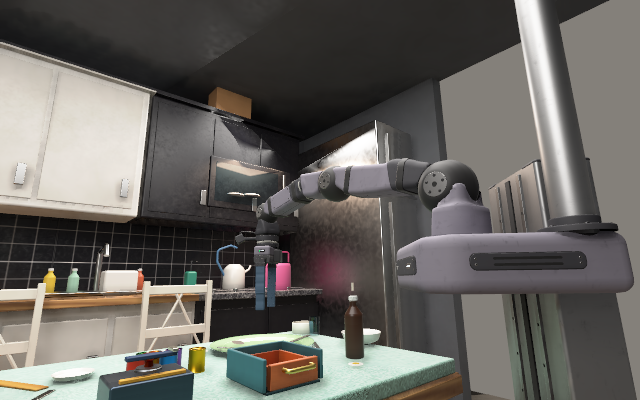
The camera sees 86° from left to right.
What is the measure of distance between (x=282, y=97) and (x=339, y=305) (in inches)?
89.31

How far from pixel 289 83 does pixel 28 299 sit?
2.700 meters

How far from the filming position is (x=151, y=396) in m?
0.728

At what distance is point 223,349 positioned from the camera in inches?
53.02

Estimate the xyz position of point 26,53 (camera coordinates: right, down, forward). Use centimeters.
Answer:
(-213.8, -106.7, 248.4)

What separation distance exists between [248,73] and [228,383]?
116.17 inches

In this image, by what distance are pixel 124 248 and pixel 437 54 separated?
3303 mm

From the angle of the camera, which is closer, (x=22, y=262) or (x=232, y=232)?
(x=22, y=262)

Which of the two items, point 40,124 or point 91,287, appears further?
point 91,287

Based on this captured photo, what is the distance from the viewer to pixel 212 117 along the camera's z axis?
338.9 centimetres

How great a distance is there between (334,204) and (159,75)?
2123 mm

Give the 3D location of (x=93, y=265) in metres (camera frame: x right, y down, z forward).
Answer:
(-1.915, 0.554, 2.883)

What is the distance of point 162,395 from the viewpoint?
742 mm

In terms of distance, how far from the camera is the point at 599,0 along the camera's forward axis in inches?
97.69

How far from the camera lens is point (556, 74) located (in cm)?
49.4

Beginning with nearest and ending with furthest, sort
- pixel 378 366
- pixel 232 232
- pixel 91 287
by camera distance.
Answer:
pixel 378 366 < pixel 91 287 < pixel 232 232

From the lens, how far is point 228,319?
2778 millimetres

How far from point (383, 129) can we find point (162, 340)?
2.504 meters

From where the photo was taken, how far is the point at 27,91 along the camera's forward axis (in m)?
2.448

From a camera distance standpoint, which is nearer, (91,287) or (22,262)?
(22,262)

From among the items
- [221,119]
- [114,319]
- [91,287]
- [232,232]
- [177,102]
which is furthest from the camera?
[232,232]

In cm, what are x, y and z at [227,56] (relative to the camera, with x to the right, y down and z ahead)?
(-82.7, -128.4, 305.1)

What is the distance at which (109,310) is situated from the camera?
7.460ft
